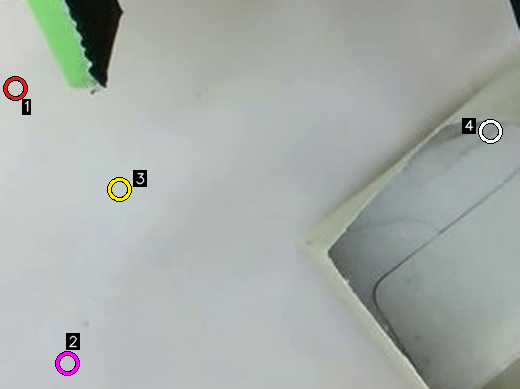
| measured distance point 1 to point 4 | 17.0 cm |
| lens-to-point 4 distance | 23.9 cm |
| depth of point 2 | 23.9 cm |
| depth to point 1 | 23.7 cm |
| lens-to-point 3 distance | 23.8 cm |
